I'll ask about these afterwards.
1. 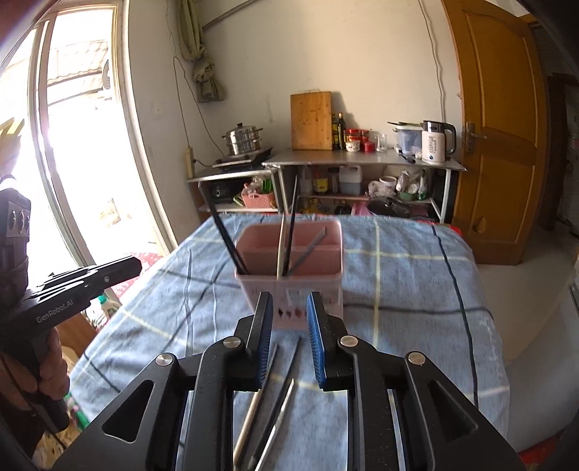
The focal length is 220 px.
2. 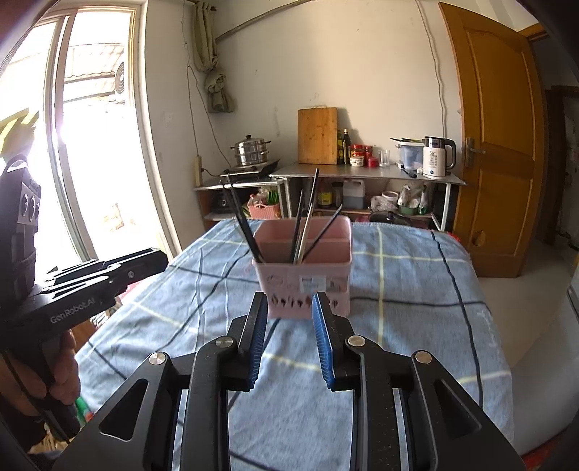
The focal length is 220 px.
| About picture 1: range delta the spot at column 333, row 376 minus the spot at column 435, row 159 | -873 millimetres. |
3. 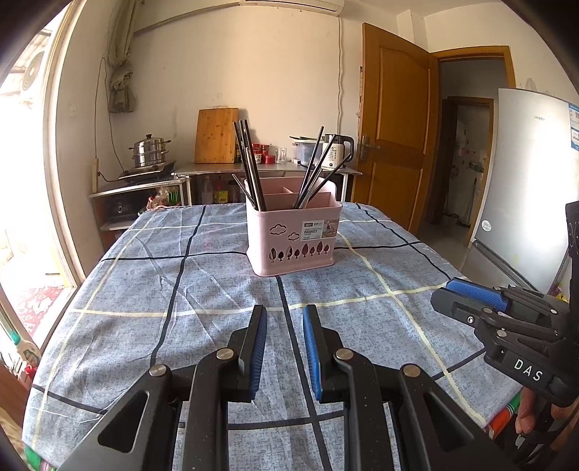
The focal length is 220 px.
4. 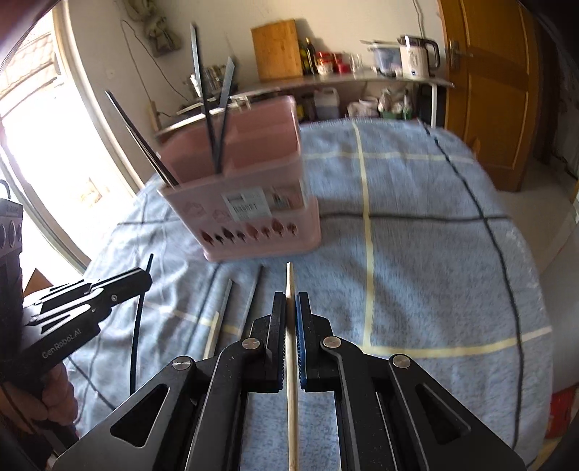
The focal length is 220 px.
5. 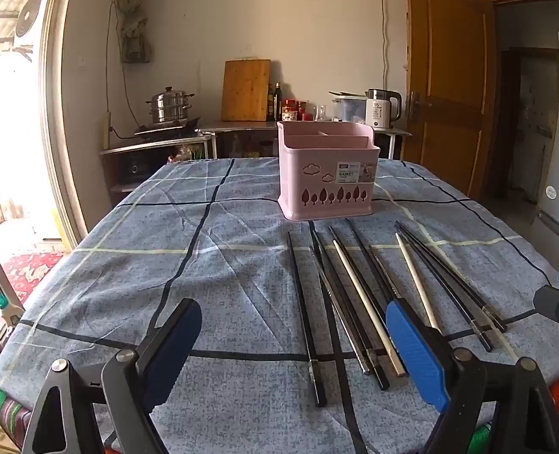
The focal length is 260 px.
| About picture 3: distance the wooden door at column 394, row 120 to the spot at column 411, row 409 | 1791 millimetres. |
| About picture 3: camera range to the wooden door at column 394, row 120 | 1291 millimetres. |
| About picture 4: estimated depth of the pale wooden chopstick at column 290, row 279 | 135 millimetres. |
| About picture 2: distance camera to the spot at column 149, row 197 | 1353 millimetres. |
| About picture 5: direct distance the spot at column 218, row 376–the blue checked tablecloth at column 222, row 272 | 128 millimetres. |
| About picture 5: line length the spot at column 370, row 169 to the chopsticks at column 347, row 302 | 229 millimetres. |
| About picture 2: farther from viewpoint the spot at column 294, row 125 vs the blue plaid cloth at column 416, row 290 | The spot at column 294, row 125. |
